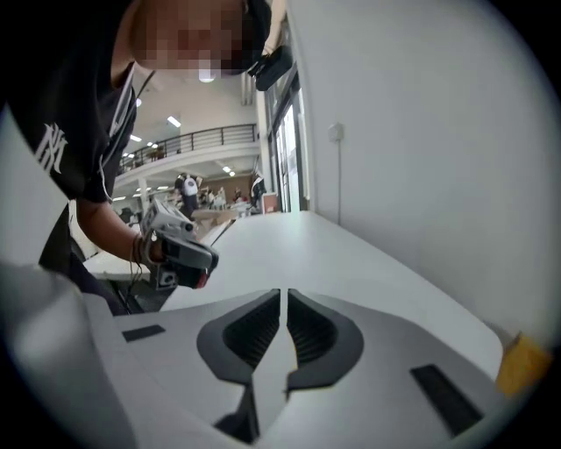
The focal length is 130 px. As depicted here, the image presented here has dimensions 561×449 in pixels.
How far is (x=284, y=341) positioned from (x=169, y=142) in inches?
279.17

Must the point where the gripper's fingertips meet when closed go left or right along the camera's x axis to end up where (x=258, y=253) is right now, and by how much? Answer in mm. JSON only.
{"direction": "left", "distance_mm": 71}

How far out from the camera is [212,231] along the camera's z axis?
1.905ft

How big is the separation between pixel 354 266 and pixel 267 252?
10.64 inches

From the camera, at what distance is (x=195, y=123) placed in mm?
4003

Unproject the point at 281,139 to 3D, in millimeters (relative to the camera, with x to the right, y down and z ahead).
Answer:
(10, -1765, 2536)

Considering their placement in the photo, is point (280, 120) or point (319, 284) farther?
point (280, 120)

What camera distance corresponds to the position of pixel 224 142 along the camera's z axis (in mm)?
4560

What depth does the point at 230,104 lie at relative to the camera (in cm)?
403.5

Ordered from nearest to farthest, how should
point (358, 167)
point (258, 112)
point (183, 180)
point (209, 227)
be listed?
1. point (358, 167)
2. point (209, 227)
3. point (183, 180)
4. point (258, 112)

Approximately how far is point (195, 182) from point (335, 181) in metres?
2.59

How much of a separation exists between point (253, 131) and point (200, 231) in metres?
5.36

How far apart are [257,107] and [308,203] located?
404.6 cm

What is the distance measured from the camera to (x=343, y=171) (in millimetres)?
657

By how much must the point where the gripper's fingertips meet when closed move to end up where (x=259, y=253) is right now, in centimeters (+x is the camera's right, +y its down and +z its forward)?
(-6.5, 4.8, 32.7)

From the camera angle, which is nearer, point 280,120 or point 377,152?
point 377,152

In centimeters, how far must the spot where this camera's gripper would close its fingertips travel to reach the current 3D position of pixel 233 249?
40.4

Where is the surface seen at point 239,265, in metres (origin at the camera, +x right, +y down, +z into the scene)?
(-0.121, 0.124, 0.365)

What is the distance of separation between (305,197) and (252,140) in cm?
423.0

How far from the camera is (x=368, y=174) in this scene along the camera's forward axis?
1.622 ft

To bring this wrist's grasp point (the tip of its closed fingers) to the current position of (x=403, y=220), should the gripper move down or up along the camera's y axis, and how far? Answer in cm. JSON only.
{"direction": "up", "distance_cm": 6.1}

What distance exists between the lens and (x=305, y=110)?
2.745 feet

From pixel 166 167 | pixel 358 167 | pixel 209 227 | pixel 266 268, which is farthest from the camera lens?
pixel 166 167

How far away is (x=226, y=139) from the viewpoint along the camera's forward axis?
453.9 cm

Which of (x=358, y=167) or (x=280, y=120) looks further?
(x=280, y=120)

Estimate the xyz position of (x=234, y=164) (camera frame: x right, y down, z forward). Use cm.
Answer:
(-214.3, -267.5, 556.5)

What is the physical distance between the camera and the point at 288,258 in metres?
0.39
